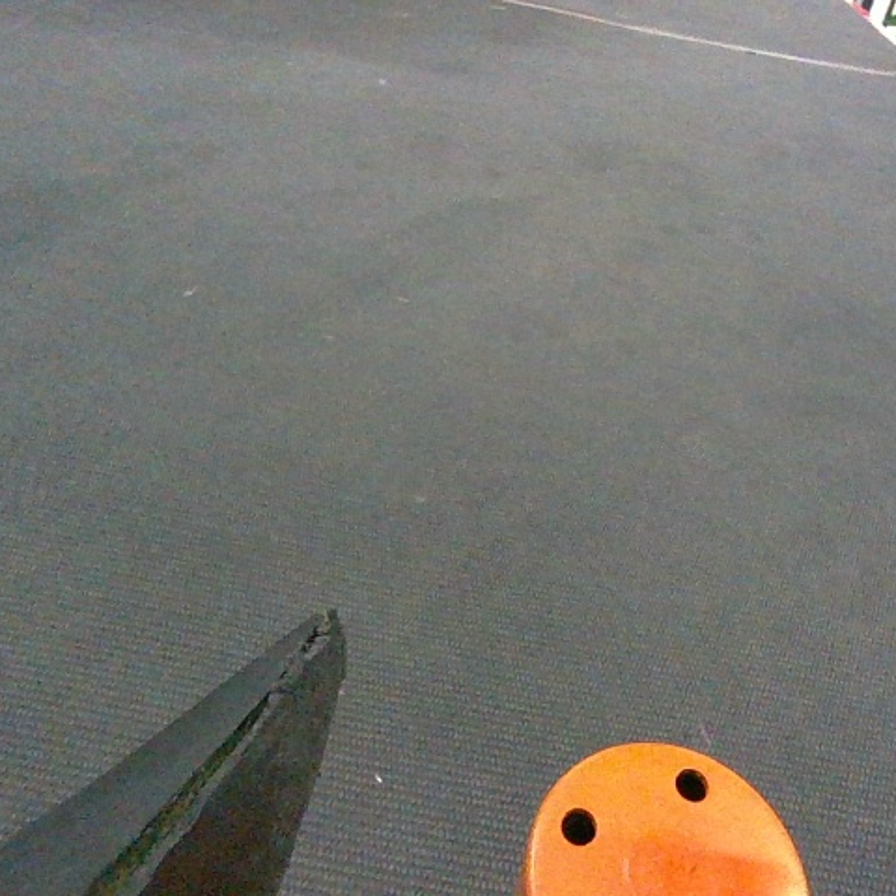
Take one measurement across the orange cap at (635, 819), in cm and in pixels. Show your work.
Actual size ≈ 4.0 cm
Opposite edges: (536, 819), (779, 819)
Size in the image = 779 - 536 = 243 px
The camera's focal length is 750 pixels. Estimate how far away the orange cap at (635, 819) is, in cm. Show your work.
Depth = focal length * actual size / size in the image = 750 * 4.0 / 243 = 12.3 cm
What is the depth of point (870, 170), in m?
0.696
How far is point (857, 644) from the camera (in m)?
0.248
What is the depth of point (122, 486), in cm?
26.0
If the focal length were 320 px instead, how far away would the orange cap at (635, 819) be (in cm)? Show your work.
Depth = focal length * actual size / size in the image = 320 * 4.0 / 243 = 5.3 cm
